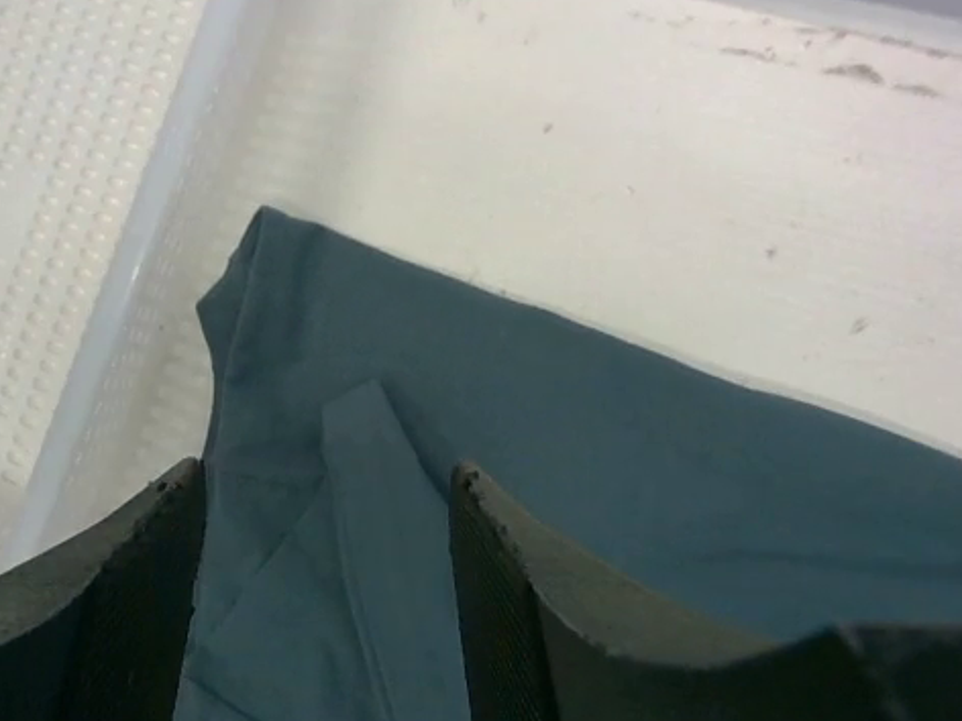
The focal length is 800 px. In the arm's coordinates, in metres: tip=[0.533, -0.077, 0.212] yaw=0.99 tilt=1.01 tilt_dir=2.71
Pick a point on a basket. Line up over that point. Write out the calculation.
Basket: at (7, 255)
Spot straight below the gripper: (434, 507)
Gap right in the picture ≈ -0.214 m
Gap up in the picture ≈ 0.122 m
Picture right, in the arm's axes = (cos(yaw), sin(yaw)) = (cos(0.99), sin(0.99)) = (0.549, 0.836)
Picture up, in the arm's axes = (-sin(yaw), cos(yaw)) = (-0.836, 0.549)
Move = gap right · picture right + gap up · picture up = -0.214 · (0.549, 0.836) + 0.122 · (-0.836, 0.549) = (-0.219, -0.112) m
New position = tip + move = (0.533, -0.077) + (-0.219, -0.112) = (0.314, -0.189) m
Length of the move = √((-0.219)² + (-0.112)²) = 0.246 m
Lined up already (within 0.02 m)? 0.246 ≥ 0.02, so no
